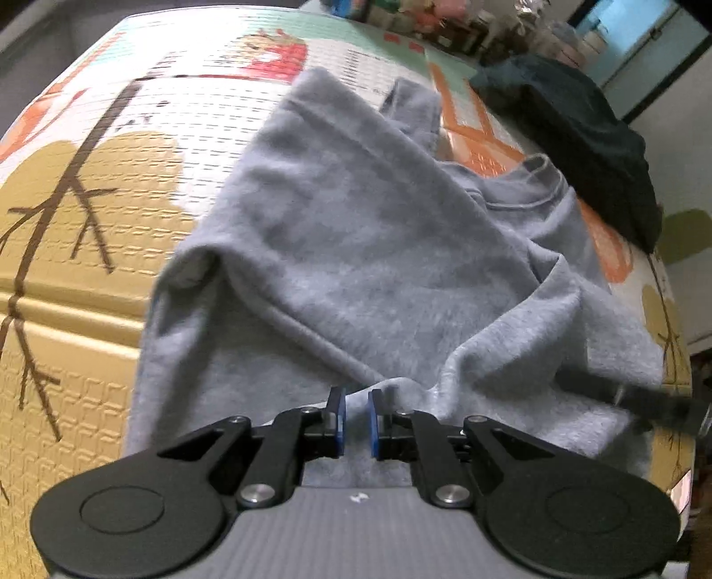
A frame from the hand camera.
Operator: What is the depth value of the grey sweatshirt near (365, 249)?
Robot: Roughly 22.4 centimetres
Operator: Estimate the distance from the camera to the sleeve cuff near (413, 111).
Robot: Roughly 28.5 centimetres
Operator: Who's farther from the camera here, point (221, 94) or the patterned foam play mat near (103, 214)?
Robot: Point (221, 94)
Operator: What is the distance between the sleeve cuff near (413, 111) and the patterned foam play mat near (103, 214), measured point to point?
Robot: Roughly 29.2 centimetres
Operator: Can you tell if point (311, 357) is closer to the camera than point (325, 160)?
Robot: Yep
